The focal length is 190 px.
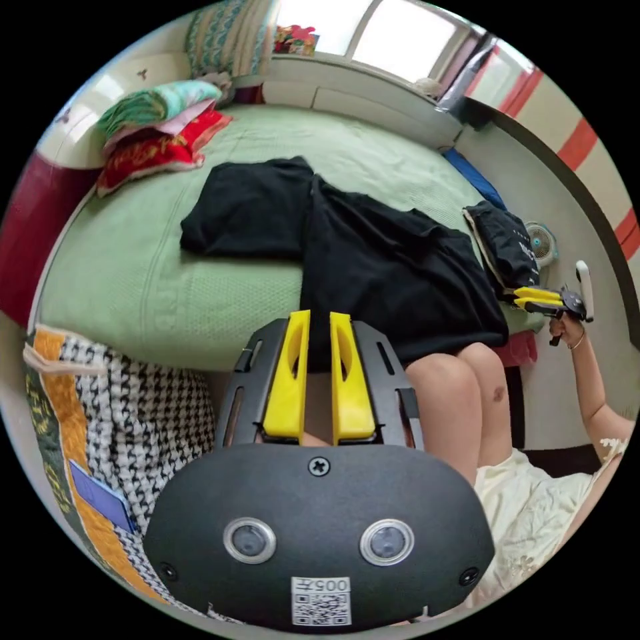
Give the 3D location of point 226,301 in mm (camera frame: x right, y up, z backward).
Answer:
(-142, 37, -253)

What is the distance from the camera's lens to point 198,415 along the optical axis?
1.265 feet

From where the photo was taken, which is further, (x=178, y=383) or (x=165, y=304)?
(x=178, y=383)

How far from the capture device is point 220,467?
43 mm

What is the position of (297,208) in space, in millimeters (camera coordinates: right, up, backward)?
(-47, 222, -310)

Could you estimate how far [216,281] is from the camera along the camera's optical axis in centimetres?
25.6

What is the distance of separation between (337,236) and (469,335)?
1.209 feet

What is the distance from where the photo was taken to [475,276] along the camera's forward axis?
40.1 cm

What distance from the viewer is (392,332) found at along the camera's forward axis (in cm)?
31.8

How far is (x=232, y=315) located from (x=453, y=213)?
30.49 inches

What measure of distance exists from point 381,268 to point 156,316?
0.391m

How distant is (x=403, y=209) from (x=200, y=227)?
483 mm

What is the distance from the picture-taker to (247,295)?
26.6cm

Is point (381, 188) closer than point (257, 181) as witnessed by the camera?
No

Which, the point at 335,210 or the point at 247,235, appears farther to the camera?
the point at 335,210

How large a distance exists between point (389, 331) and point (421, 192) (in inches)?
21.90

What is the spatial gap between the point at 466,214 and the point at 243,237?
737 mm

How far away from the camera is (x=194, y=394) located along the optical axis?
0.377 metres

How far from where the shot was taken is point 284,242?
290 millimetres

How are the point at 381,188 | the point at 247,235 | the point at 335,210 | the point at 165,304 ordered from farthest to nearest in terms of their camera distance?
1. the point at 381,188
2. the point at 335,210
3. the point at 247,235
4. the point at 165,304

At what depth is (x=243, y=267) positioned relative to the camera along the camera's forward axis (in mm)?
277

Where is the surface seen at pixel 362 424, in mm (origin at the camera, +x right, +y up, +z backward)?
(15, -38, -65)

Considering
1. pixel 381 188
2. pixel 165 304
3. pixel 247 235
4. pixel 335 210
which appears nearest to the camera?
pixel 165 304
